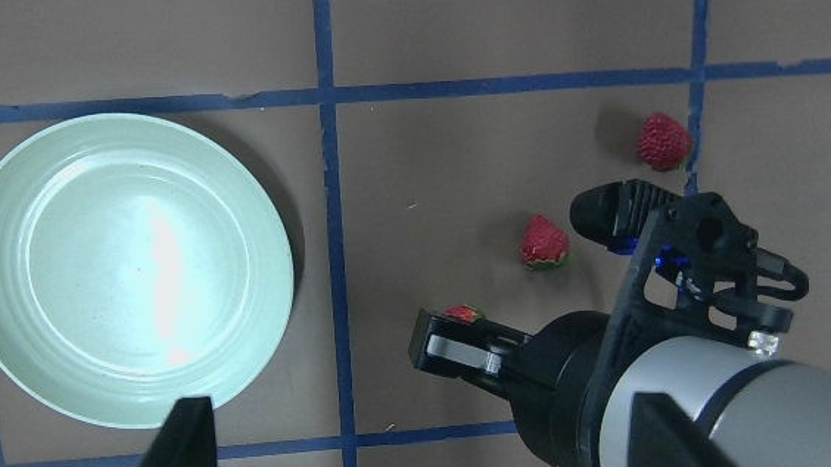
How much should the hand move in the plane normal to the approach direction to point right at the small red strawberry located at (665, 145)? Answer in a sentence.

It's 164 millimeters to the right and 42 millimeters up in the gripper's frame.

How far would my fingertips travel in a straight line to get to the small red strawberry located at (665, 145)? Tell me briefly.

approx 331 millimeters

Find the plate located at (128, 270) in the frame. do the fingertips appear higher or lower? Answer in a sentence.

In the frame, the fingertips appear lower than the plate located at (128, 270).

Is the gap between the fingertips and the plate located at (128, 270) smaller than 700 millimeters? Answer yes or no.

yes

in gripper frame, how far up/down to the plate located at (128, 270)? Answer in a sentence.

The gripper's vertical error to the plate located at (128, 270), expressed in its own frame, is 37 millimeters down.

